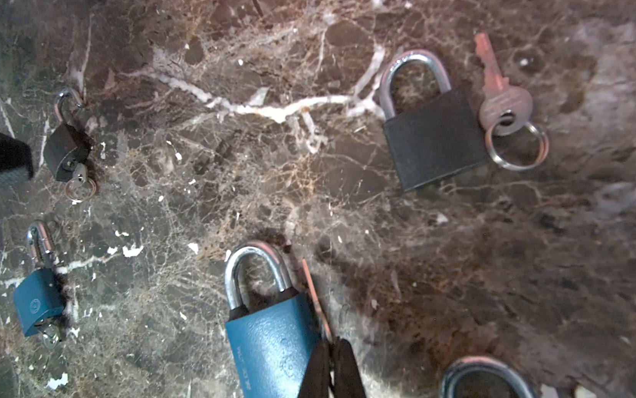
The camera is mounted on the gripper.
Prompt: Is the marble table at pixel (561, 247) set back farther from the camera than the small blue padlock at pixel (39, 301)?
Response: Nope

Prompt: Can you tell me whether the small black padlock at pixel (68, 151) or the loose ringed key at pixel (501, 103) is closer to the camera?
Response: loose ringed key

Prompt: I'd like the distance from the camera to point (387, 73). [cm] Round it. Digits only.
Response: 11

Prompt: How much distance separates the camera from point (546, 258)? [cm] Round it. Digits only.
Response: 9

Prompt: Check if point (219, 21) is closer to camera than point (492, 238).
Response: Nope

